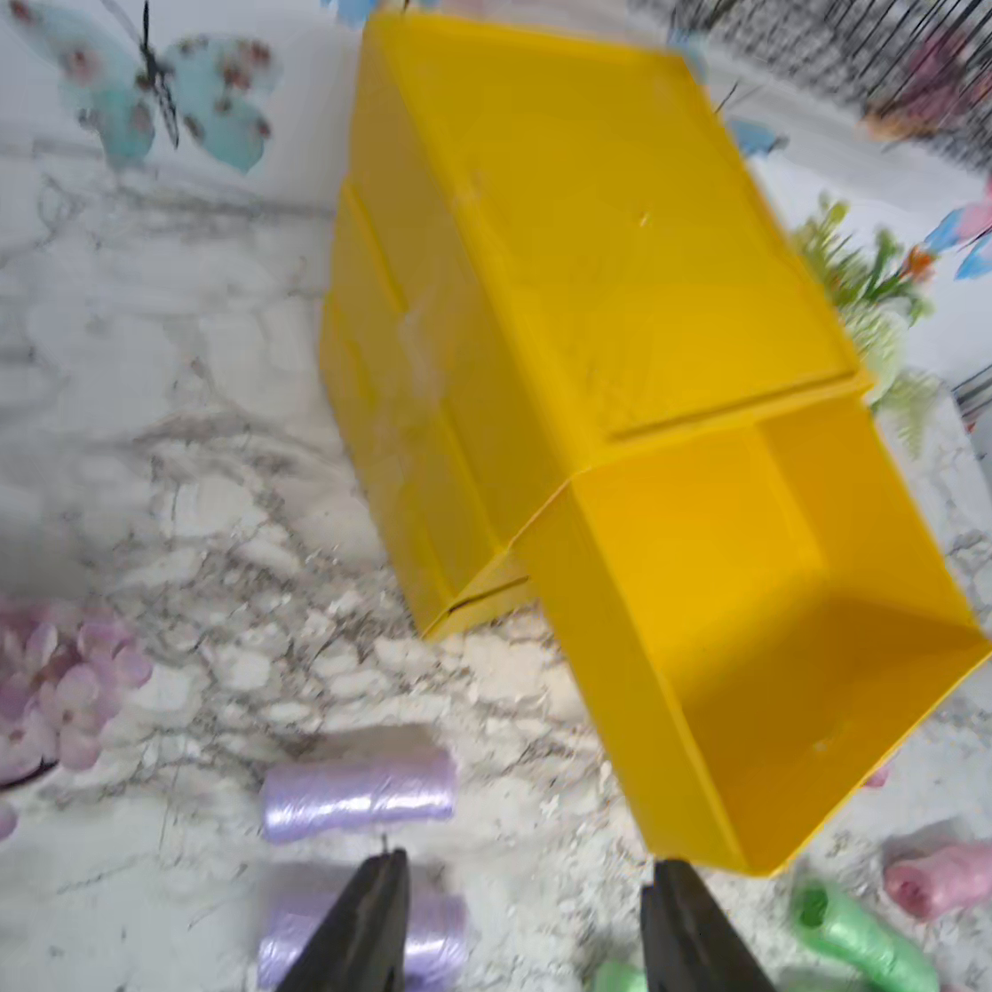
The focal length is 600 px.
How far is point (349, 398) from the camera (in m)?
0.375
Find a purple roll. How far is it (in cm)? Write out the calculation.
Pixel: (319, 797)
Opposite edges: (263, 805), (456, 786)
Size in pixels = sqrt((456 - 263)**2 + (805 - 786)**2) = 194 px
Actual size ~ 9.9 cm
Distance = focal length * actual size / size in pixels = 600 * 9.9 / 194 = 30.6 cm
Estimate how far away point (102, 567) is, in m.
0.331
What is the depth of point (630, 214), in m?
0.254
